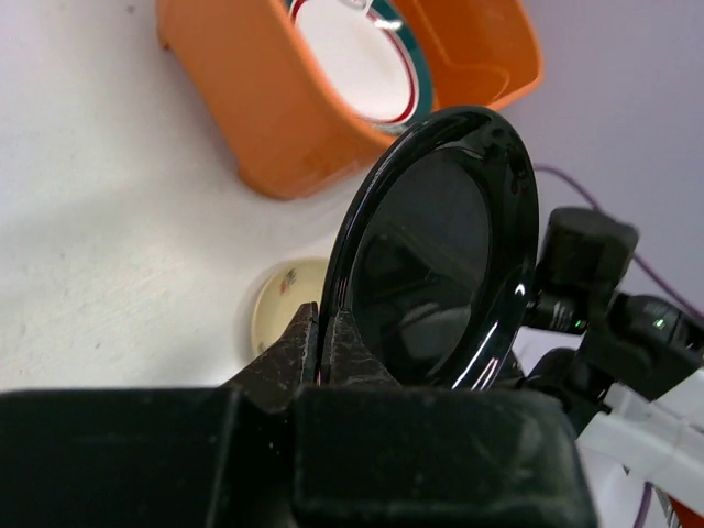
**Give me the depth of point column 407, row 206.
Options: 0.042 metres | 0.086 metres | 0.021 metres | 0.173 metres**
0.173 metres

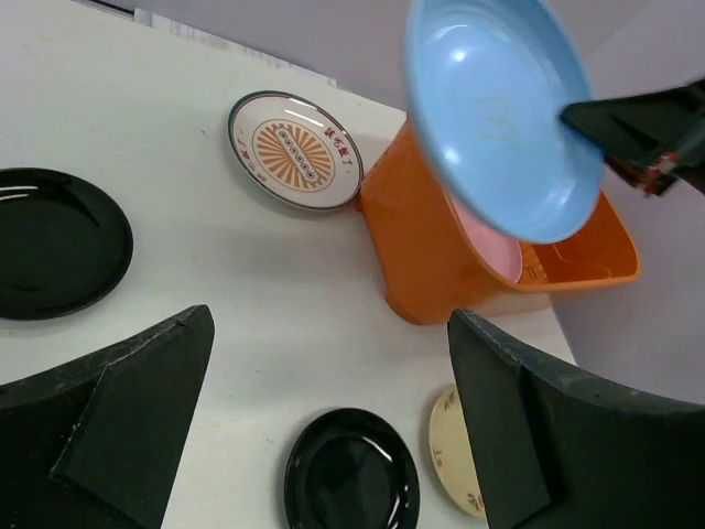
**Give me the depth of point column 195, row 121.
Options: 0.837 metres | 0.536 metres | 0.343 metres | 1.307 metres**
0.536 metres

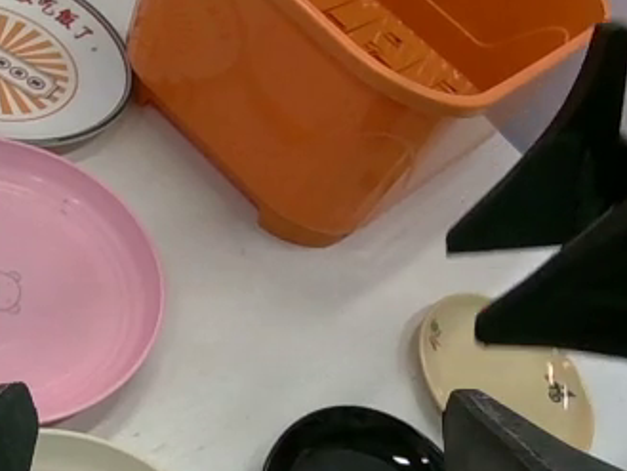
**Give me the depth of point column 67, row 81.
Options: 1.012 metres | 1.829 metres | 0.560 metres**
0.560 metres

